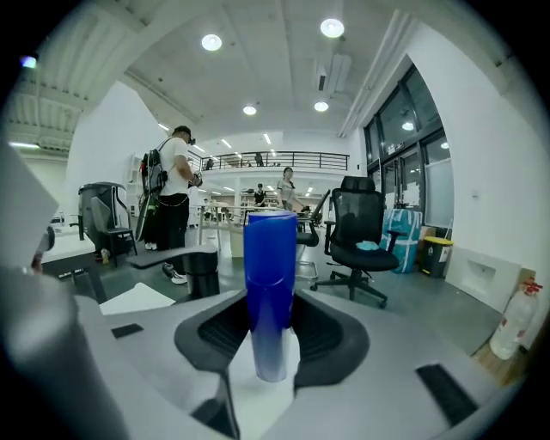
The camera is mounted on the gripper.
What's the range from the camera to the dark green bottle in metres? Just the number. dark green bottle not visible
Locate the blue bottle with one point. column 271, row 284
